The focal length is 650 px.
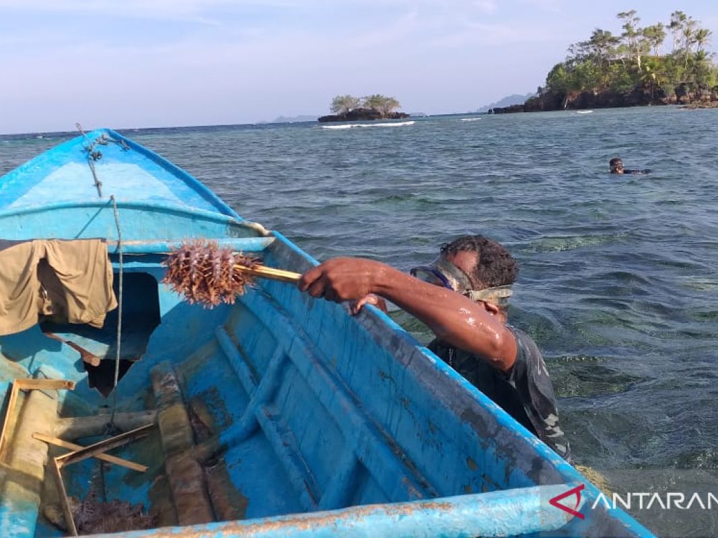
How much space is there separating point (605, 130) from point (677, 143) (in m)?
13.6

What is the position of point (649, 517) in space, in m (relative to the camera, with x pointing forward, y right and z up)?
(4.16, 1.88, -1.61)

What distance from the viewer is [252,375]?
4.46 metres

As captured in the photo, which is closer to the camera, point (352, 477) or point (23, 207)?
point (352, 477)

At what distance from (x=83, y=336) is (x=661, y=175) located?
17097 mm

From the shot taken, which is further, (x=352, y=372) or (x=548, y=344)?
(x=548, y=344)

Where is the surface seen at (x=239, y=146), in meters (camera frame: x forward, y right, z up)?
(44.93, -8.21, 8.48)

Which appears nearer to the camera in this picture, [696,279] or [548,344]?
[548,344]

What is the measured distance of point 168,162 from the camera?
312 inches

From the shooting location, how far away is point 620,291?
8.09 meters

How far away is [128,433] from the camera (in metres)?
4.16

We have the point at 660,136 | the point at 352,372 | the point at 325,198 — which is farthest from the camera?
the point at 660,136

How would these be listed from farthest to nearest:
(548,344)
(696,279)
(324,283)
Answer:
(696,279), (548,344), (324,283)

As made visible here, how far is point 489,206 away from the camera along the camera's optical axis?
14630 millimetres

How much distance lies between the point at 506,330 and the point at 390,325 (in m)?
0.62

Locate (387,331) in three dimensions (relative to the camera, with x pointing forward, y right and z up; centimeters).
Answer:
(300, 13, -29)

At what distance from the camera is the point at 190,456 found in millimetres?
3779

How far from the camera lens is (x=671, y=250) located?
990 cm

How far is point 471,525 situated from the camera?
5.43ft

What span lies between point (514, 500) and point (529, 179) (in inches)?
713

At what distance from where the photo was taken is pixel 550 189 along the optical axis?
660 inches

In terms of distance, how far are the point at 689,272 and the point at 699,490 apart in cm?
512

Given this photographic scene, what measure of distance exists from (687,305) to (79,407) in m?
6.46
